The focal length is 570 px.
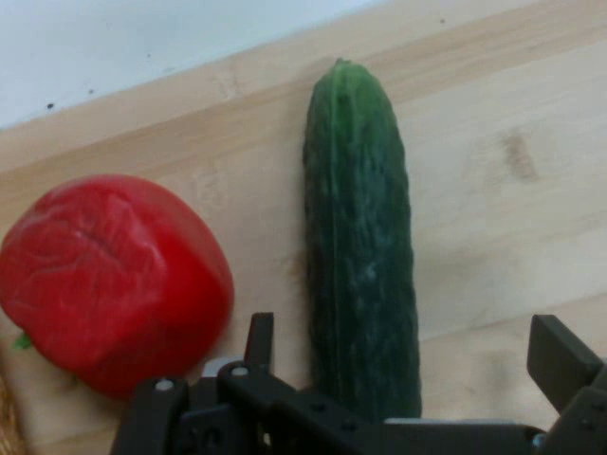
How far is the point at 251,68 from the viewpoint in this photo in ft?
0.827

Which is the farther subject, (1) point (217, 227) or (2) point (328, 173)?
(1) point (217, 227)

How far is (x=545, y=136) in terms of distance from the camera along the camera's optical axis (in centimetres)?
23.4

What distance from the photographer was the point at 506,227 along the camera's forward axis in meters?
0.230

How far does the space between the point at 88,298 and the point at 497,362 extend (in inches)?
5.97

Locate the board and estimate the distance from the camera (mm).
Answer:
[493, 190], 233 mm

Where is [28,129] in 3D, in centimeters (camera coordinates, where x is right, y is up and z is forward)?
(-12.4, 4.4, 26.1)

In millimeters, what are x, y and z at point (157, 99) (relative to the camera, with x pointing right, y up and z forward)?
(-65, 57, 255)

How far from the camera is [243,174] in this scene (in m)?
0.246

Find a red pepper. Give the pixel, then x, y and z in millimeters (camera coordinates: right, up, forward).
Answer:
(113, 281), at (-60, -17, 182)

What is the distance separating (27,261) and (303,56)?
5.46 inches

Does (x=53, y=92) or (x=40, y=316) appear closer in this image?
(x=40, y=316)

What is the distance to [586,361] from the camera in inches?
5.42

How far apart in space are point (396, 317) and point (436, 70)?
11.1 cm

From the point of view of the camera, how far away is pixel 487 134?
23.6cm

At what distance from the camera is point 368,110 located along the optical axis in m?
0.208

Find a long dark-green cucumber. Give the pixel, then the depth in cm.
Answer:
[363,274], 19.3 cm

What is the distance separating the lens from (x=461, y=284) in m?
0.229

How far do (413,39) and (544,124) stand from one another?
0.065 meters
